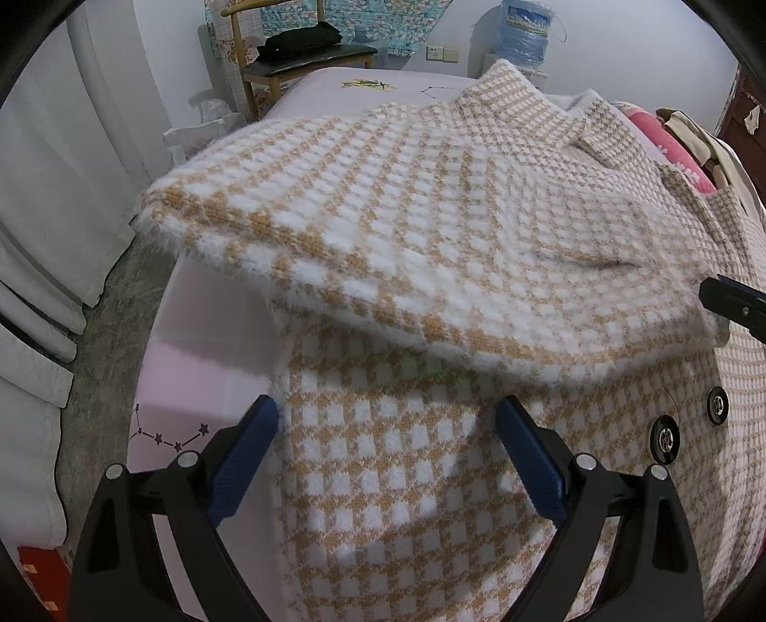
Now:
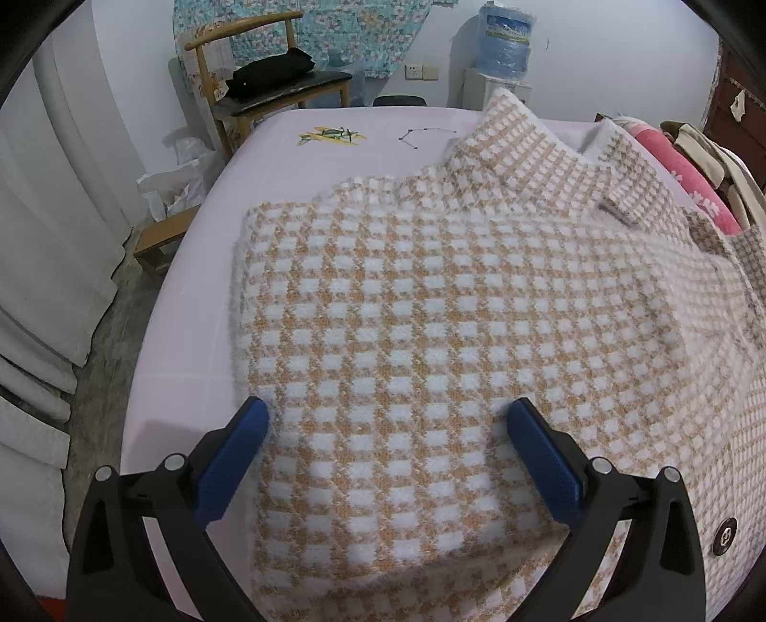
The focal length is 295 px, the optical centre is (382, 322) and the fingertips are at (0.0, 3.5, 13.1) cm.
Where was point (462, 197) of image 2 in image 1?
[466, 120]
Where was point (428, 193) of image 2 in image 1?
[442, 114]
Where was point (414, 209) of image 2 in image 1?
[433, 120]
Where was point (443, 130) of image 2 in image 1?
[457, 90]
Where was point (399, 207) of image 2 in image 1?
[423, 119]
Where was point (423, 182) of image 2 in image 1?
[439, 108]
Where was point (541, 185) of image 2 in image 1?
[525, 121]
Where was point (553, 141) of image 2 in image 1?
[540, 98]
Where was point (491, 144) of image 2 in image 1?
[489, 92]
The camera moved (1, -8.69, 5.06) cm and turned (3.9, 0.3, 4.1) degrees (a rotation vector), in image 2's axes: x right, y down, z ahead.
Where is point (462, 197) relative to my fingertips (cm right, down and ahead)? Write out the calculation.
Same point in image 1: (466, 120)
Lens distortion: too large to triangulate
Depth by eye ≈ 16.1 cm
Right of the camera ≈ 4.8 cm
Down from the camera ≈ -7.5 cm
Offset = (right, down, depth) - fingertips = (4.8, -7.5, 16.1) - (0.0, 3.5, 13.1) = (4.8, -11.0, 3.0) cm
Between the fingers? no
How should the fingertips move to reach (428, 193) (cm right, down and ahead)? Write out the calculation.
Same point in image 1: (442, 114)
Lens distortion: too large to triangulate
Depth by eye ≈ 15.9 cm
Right of the camera ≈ 2.7 cm
Down from the camera ≈ -7.5 cm
Offset = (right, down, depth) - fingertips = (2.7, -7.5, 15.9) - (0.0, 3.5, 13.1) = (2.7, -11.0, 2.8) cm
Between the fingers? no
